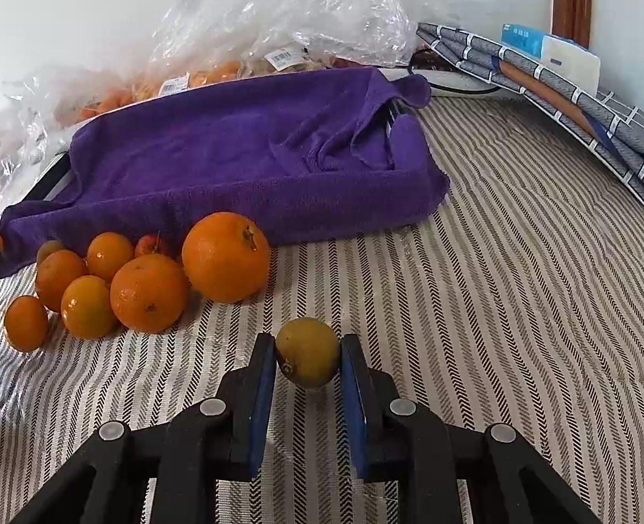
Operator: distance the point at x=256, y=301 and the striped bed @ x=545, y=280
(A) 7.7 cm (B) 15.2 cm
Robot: (B) 15.2 cm
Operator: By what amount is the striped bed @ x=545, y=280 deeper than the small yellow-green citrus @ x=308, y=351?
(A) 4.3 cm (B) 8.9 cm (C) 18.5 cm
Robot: (A) 4.3 cm
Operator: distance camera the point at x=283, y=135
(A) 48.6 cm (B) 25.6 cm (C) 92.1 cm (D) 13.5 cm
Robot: (B) 25.6 cm
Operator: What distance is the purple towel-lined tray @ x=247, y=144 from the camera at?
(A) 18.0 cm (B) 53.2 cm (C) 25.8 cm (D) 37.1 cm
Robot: (C) 25.8 cm
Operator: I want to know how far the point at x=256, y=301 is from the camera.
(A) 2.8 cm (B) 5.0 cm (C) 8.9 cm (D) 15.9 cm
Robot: (D) 15.9 cm
